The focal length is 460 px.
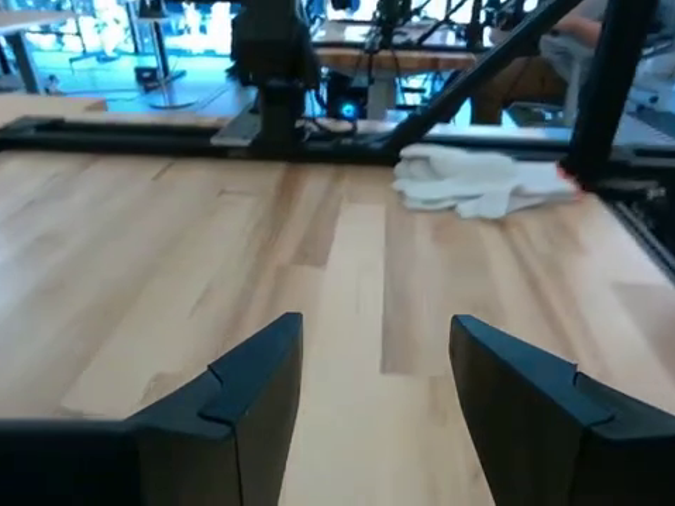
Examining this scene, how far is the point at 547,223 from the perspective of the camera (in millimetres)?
446

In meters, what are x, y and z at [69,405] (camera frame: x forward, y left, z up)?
(0.254, 0.151, -0.086)

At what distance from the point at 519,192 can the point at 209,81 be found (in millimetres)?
4285

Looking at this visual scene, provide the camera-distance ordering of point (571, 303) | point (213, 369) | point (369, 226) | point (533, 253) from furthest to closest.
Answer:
1. point (369, 226)
2. point (533, 253)
3. point (571, 303)
4. point (213, 369)

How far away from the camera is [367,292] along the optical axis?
348 millimetres

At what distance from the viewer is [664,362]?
0.288 meters

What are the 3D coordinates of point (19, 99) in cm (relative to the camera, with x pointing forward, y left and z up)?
(87.3, 61.7, 29.7)

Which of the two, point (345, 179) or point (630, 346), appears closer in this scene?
point (630, 346)

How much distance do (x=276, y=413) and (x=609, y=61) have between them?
536 millimetres

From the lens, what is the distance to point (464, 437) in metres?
0.240

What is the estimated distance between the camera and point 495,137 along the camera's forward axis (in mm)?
588

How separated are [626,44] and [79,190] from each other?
0.592m

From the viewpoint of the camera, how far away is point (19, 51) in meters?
3.217

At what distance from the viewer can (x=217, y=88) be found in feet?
13.224

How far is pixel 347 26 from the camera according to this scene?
2.411m

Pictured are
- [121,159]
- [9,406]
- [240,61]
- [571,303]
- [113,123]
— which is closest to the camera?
[9,406]

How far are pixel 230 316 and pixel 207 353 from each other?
37 millimetres

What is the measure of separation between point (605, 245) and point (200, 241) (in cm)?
36.4

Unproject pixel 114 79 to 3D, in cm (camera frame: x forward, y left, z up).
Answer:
(429.6, 211.2, 164.3)

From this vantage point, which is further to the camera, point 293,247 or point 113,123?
point 113,123

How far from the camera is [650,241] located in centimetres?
41.7

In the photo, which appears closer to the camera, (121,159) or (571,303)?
(571,303)

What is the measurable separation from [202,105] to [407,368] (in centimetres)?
364.7
